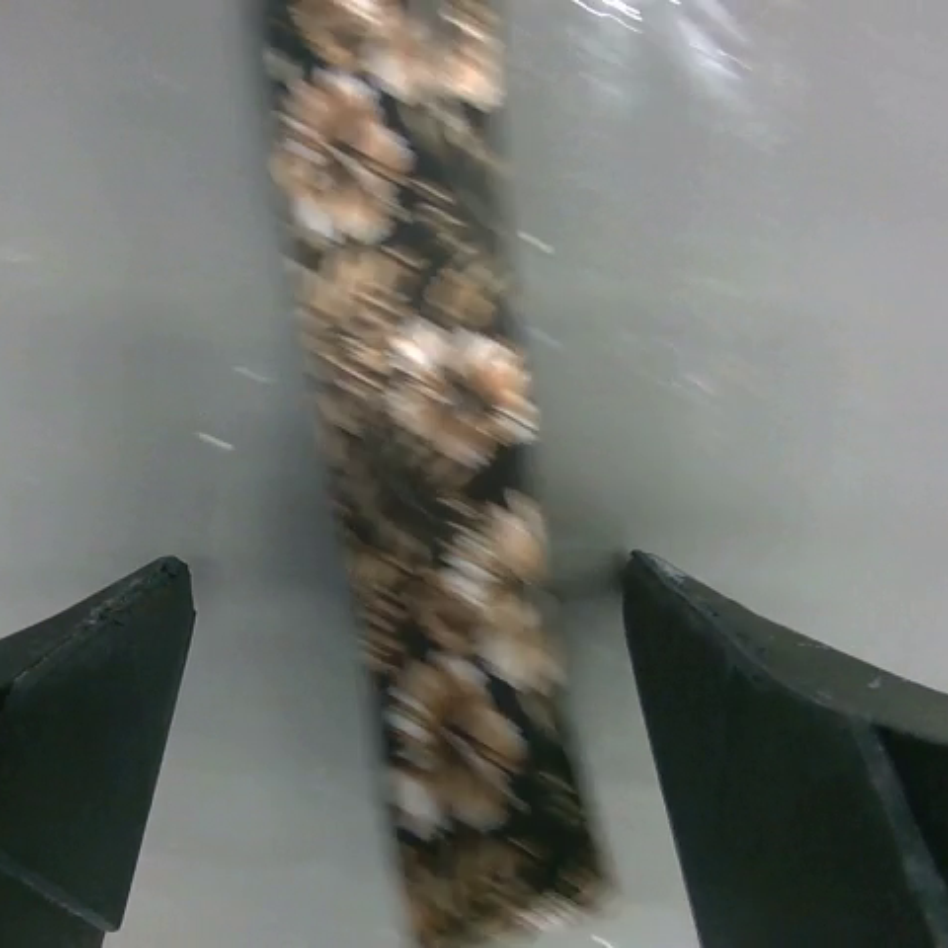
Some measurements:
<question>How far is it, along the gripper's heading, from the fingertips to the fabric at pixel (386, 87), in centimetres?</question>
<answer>4.7</answer>
